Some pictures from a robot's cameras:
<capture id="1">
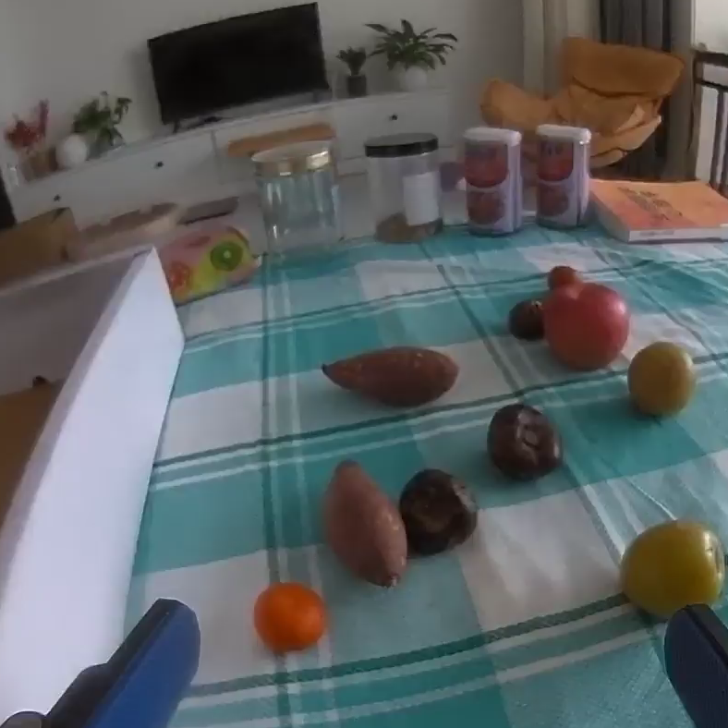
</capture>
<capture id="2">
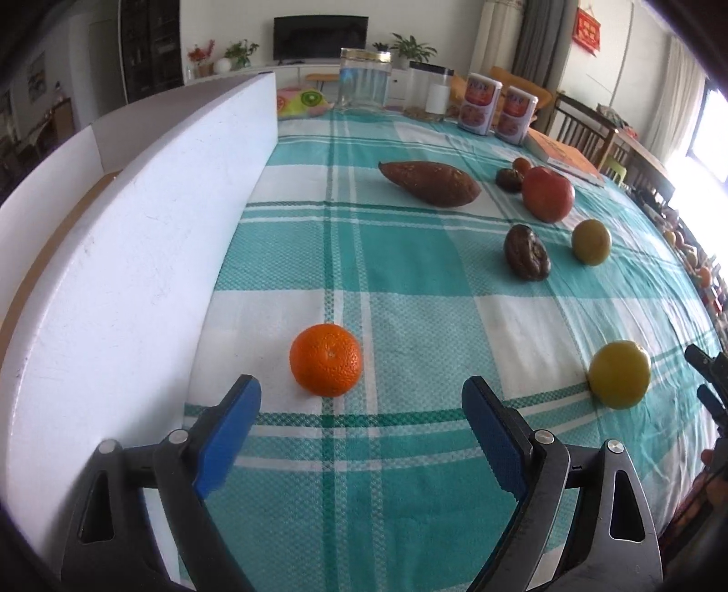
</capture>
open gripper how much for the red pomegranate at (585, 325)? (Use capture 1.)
68 millimeters

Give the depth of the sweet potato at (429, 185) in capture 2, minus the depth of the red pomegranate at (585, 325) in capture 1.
-158 millimeters

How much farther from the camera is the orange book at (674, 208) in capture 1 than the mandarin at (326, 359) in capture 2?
502 millimeters

